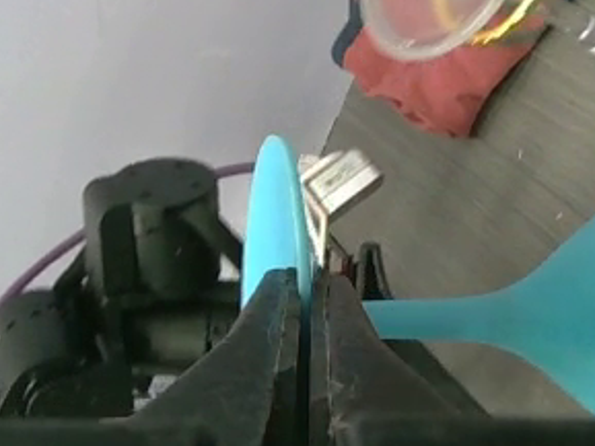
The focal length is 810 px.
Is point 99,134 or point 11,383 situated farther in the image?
point 99,134

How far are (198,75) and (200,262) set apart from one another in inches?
14.06

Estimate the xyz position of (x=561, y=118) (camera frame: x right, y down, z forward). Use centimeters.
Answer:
(17.4, -7.0, 52.7)

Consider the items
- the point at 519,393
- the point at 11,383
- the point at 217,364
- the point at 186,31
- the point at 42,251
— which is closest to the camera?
the point at 217,364

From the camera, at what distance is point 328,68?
79.5 centimetres

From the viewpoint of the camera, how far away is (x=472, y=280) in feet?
1.921

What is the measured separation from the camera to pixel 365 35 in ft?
2.148

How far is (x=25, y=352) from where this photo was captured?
414 mm

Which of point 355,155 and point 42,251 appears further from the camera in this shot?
point 42,251

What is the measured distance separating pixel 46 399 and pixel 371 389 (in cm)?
34.4

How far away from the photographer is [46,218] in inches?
30.19

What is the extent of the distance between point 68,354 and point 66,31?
0.356 metres

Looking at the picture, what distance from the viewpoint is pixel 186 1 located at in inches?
27.55

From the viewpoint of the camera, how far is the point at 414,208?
647 mm

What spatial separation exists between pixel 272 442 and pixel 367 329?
39mm

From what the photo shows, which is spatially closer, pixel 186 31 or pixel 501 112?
pixel 501 112

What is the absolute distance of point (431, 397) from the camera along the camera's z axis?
0.285 feet

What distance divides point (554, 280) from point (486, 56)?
0.410 meters

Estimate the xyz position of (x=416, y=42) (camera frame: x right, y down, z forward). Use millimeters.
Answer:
(37, -56, 245)

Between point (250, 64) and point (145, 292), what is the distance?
38.1 centimetres

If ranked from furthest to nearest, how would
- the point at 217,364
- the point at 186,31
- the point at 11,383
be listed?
the point at 186,31 → the point at 11,383 → the point at 217,364

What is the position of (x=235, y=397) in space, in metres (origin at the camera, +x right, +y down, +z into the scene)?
(-0.006, 0.018, 0.087)

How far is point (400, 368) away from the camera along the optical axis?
9.5 centimetres
